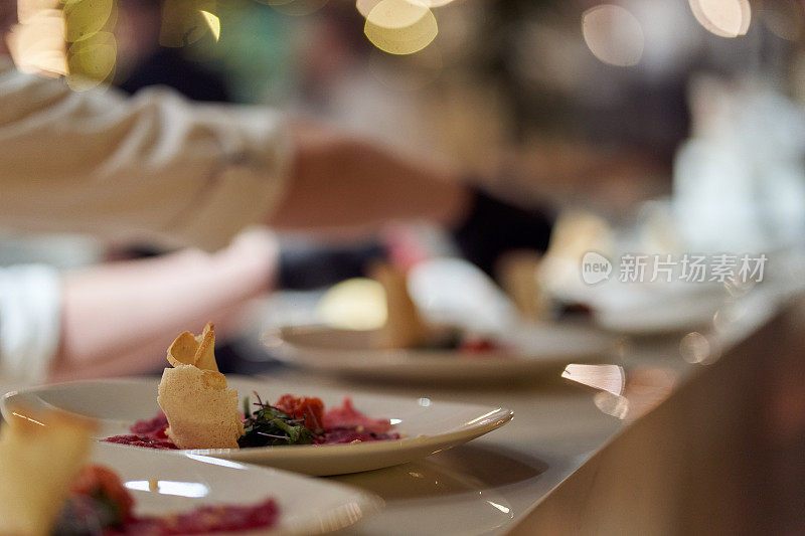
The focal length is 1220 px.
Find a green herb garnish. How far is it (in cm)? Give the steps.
Pixel: (273, 427)
Endpoints: (244, 423), (312, 433)
Span in pixels = sqrt((312 - 244)^2 + (433 - 423)^2) = 69 px
Actual span: about 4.0 cm
Depth = focal length * actual span / span in pixels = 1220 * 4.0 / 69 = 70.7 cm
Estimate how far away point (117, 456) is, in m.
0.620
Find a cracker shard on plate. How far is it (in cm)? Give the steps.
Pixel: (198, 395)
Endpoints: (184, 332), (210, 448)
Span in pixels = sqrt((210 - 184)^2 + (448 - 332)^2) = 119 px
Actual span: about 6.6 cm
Depth = focal length * actual span / span in pixels = 1220 * 6.6 / 119 = 67.7 cm
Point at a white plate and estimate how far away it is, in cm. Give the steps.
Pixel: (232, 490)
Endpoints: (90, 462), (377, 510)
Span in pixels = sqrt((377 - 90)^2 + (510 - 462)^2) = 291 px
Actual span: about 13.6 cm
Depth = focal length * actual span / span in pixels = 1220 * 13.6 / 291 = 57.0 cm
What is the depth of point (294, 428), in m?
0.694
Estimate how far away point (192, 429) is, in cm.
67.5
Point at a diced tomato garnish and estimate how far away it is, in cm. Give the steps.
Pixel: (104, 488)
Endpoints: (78, 473), (133, 506)
Span in pixels = sqrt((133 - 78)^2 + (506 - 473)^2) = 64 px
Actual span: about 2.9 cm
Depth = focal length * actual span / span in pixels = 1220 * 2.9 / 64 = 55.3 cm
